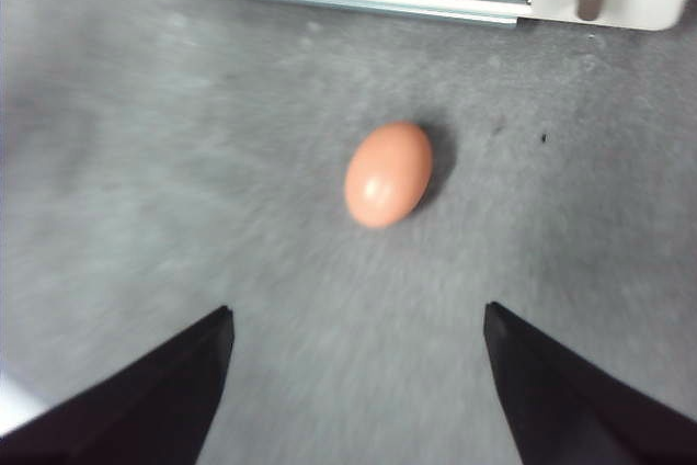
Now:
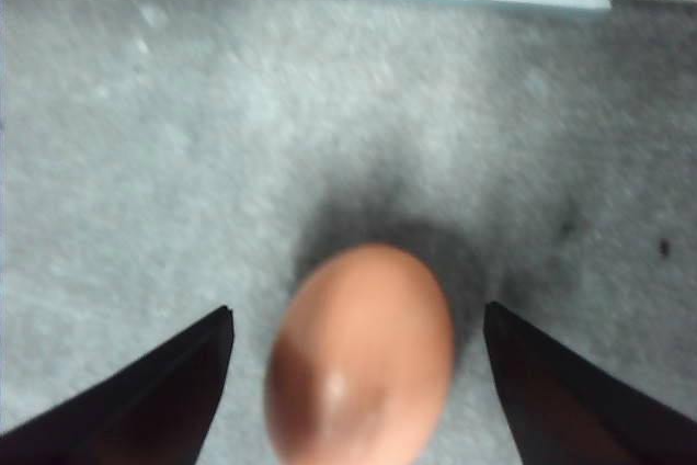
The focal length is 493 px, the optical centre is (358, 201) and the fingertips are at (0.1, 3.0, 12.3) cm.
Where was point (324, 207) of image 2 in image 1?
[385, 117]
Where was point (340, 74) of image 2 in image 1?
[401, 55]
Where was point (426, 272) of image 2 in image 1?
[424, 137]
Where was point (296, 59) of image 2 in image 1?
[381, 48]
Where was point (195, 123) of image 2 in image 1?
[328, 78]
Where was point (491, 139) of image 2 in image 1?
[468, 87]
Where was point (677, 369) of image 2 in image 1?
[541, 191]
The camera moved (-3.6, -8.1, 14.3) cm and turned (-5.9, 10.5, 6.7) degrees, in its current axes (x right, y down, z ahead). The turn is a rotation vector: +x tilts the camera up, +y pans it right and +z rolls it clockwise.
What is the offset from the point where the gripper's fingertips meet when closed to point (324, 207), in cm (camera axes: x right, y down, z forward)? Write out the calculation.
Same point in image 1: (385, 117)
Lens distortion: small
Corrected for the turn = (385, 117) rotated by (5.9, -10.5, -6.7) degrees = (281, 65)
Parallax in y = 65 - 207 = -142 px
Pixels from centre = 65 - 201 = -136 px
Depth = (focal length * move down - pixels from centre * move ahead) / parallax = (493 * (-8.1) - (-136) * 14.3) / (-142) = (-3993.3 - (-1944.8)) / (-142) = -2048.5 / (-142) = 14.4 cm
Right of the camera = (x - centre x) * depth / focal length = (324 - 358) * 14.4 / 493 = -1.0 cm
Down from the camera = (y - centre y) * depth / focal length = (207 - 201) * 14.4 / 493 = 0.2 cm
Offset = (right, down, depth) - fingertips = (-1.0, 0.2, 14.4) - (0.1, 3.0, 12.3) = (-1.1, -2.8, 2.1) cm
If I closed now, would that point be between the fingertips? no
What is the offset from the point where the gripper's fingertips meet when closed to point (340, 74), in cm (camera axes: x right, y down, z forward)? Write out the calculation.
Same point in image 1: (401, 55)
Lens distortion: small
Corrected for the turn = (401, 55) rotated by (5.9, -10.5, -6.7) degrees = (289, -2)
Parallax in y = -2 - 74 = -76 px
Pixels from centre = -2 - 201 = -203 px
Depth = (focal length * move down - pixels from centre * move ahead) / parallax = (493 * (-8.1) - (-203) * 14.3) / (-76) = (-3993.3 - (-2902.9)) / (-76) = -1090.4 / (-76) = 14.3 cm
Right of the camera = (x - centre x) * depth / focal length = (340 - 358) * 14.3 / 493 = -0.5 cm
Down from the camera = (y - centre y) * depth / focal length = (74 - 201) * 14.3 / 493 = -3.7 cm
Offset = (right, down, depth) - fingertips = (-0.5, -3.7, 14.3) - (0.1, 3.0, 12.3) = (-0.6, -6.7, 2.0) cm
If I closed now, would that point be between the fingertips? no
